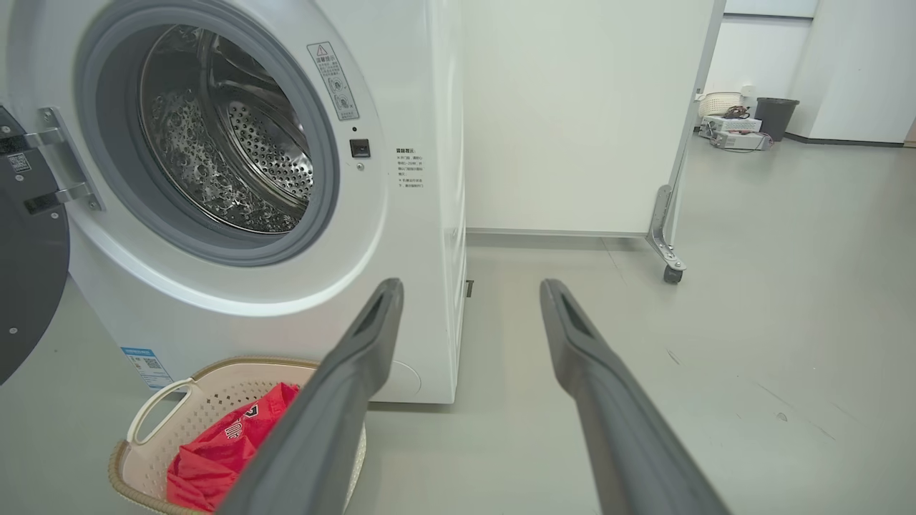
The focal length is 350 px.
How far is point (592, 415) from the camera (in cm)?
7.1
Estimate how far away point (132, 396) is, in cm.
66.6
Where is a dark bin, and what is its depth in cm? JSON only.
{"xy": [776, 117], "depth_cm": 244.6}
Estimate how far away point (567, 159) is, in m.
1.001
